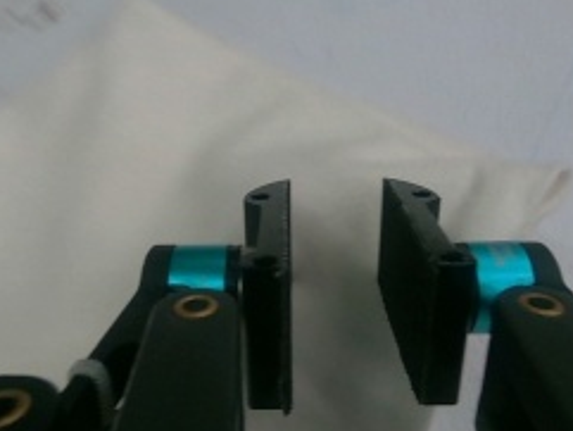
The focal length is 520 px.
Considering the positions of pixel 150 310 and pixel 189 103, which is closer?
pixel 150 310

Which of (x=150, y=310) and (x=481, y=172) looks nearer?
(x=150, y=310)

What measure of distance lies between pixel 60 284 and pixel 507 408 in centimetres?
11.1

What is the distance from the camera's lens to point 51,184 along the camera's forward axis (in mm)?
151

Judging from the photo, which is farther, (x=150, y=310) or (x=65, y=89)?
(x=65, y=89)

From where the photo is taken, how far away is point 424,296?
0.082 metres

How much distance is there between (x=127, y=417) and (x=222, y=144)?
4.50 inches

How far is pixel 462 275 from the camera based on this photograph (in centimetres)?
7.8

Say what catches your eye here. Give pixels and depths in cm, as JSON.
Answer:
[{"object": "cloth", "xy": [20, 301], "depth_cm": 13.3}]

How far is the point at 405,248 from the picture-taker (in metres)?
0.093

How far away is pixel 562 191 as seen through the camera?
149 mm

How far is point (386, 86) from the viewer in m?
0.171

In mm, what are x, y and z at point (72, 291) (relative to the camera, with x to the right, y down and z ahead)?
(-56, 20, 134)

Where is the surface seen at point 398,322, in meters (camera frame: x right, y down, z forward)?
(0.021, 0.020, 0.096)

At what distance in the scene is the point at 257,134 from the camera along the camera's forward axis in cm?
16.1

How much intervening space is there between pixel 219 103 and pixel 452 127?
74mm

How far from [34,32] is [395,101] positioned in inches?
5.09

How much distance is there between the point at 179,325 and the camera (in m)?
0.069
